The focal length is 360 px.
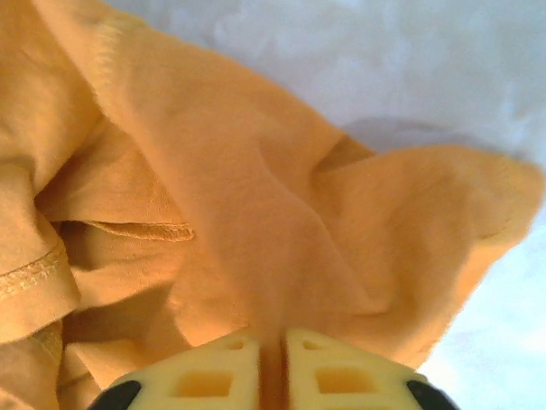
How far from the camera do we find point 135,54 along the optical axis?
0.12m

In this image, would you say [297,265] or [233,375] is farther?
[297,265]

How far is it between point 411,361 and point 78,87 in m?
0.16

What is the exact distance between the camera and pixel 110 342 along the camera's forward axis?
5.58 inches

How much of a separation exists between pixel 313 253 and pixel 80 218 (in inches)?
3.47

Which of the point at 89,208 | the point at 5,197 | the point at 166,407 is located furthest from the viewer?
the point at 89,208

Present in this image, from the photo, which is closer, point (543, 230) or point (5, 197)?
point (5, 197)

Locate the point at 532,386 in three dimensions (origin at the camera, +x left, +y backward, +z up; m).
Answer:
(-0.103, -0.138, -0.071)

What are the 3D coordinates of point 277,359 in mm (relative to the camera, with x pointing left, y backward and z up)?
(-1, -81, -36)

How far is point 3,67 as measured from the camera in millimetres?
115

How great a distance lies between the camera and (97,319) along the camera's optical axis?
14.4cm

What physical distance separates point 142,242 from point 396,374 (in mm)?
107

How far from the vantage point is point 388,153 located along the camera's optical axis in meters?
0.13

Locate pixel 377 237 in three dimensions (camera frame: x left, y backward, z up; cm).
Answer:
(-3.9, -13.2, -1.2)

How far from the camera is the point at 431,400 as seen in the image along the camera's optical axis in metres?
0.06

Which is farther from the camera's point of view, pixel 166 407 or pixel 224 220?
pixel 224 220

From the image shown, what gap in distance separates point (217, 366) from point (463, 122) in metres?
0.12

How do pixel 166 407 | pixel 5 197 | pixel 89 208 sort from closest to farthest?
pixel 166 407, pixel 5 197, pixel 89 208

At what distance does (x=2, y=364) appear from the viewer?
0.378ft

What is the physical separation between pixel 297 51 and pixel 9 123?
103 millimetres

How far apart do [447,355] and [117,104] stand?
0.15 metres

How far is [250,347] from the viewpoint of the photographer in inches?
3.01

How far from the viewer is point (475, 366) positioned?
0.456 feet
